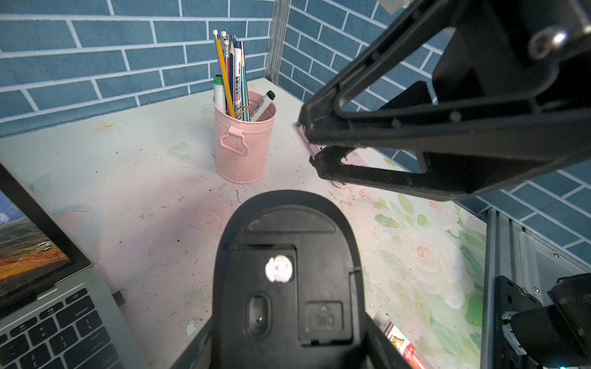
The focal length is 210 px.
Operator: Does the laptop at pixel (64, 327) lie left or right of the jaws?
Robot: Left, I think.
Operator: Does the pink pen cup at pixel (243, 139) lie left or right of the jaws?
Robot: Left, I think.
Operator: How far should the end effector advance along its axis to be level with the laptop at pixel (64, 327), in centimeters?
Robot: Approx. 6.1 centimeters.
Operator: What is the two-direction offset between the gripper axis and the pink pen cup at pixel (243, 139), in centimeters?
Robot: Move the gripper 6.5 centimeters left and 2.4 centimeters up.
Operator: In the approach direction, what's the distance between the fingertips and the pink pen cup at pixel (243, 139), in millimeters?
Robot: 233 millimeters.
